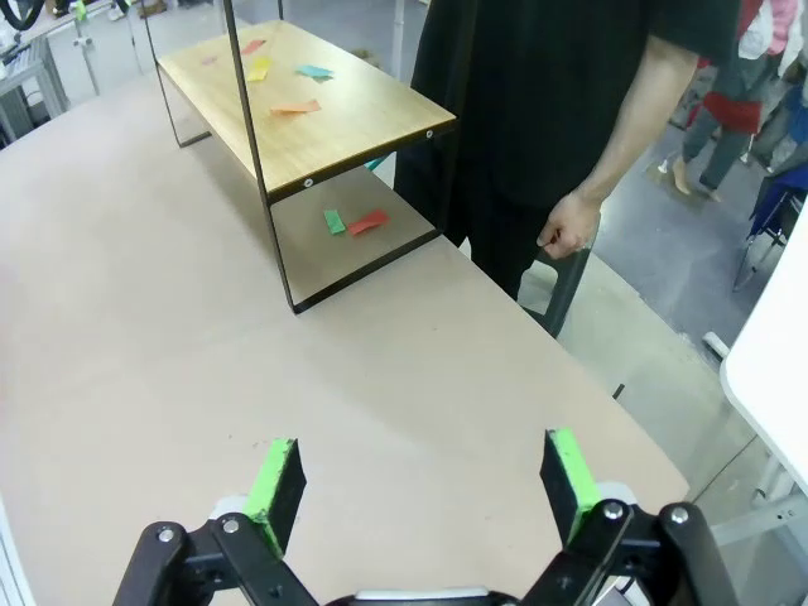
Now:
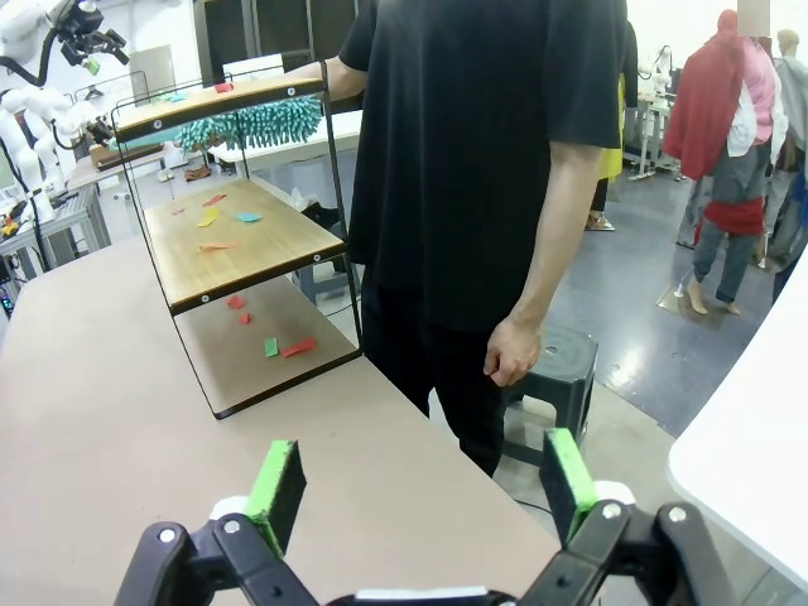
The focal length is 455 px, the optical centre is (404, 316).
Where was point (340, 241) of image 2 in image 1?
[451, 115]
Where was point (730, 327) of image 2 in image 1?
[710, 213]
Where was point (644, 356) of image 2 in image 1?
[628, 226]
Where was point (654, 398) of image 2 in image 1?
[636, 269]
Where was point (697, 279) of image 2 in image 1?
[684, 160]
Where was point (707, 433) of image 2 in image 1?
[754, 349]
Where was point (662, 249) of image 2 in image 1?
hidden
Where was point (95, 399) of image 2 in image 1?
[123, 298]
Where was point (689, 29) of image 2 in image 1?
out of view
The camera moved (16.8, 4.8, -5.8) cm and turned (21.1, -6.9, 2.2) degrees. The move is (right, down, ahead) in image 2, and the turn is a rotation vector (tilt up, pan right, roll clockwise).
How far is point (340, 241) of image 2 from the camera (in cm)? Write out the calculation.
Same point in image 1: (451, 115)
Lens distortion: too large to triangulate
Depth ≈ 50.1 cm
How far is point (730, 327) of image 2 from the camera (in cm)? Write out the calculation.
Same point in image 1: (710, 213)
Lens distortion: too large to triangulate
Depth ≈ 192.1 cm
